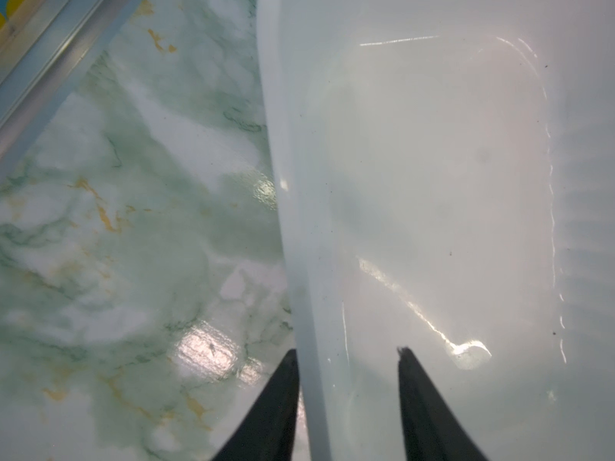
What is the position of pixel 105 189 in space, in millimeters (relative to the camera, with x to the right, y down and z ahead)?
(-93, -19, 137)

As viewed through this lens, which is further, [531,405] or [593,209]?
[531,405]

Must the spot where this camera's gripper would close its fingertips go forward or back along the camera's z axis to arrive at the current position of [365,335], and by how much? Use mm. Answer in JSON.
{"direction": "forward", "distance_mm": 42}

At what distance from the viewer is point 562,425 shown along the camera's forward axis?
13.1 centimetres

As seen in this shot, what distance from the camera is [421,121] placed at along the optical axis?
0.123 metres

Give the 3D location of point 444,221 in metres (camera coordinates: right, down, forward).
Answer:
(0.074, -0.004, 0.129)

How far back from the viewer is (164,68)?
5.15 inches

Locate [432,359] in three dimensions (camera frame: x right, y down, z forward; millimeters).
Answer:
(70, 67, 138)

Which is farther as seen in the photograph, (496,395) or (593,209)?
(496,395)

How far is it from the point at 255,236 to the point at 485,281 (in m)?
0.128

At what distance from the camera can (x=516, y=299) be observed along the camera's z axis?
0.133 m

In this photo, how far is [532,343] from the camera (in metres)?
0.135

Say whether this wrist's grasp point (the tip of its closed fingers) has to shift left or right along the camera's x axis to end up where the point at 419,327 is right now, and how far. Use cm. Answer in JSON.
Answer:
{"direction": "right", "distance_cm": 4.7}

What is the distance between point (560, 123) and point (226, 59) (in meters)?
0.177

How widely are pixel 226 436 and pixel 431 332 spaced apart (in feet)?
0.393

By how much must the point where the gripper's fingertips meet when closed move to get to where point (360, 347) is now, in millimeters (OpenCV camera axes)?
(15, 13, 42)

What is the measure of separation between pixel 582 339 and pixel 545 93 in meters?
0.129

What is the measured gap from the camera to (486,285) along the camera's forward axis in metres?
0.133

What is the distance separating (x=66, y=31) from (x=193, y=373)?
0.530 ft

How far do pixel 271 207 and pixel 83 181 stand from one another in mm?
86

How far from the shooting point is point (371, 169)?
0.127 metres

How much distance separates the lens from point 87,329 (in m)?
0.145

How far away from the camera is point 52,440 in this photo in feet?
0.493

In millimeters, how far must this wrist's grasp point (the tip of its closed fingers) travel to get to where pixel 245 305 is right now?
66
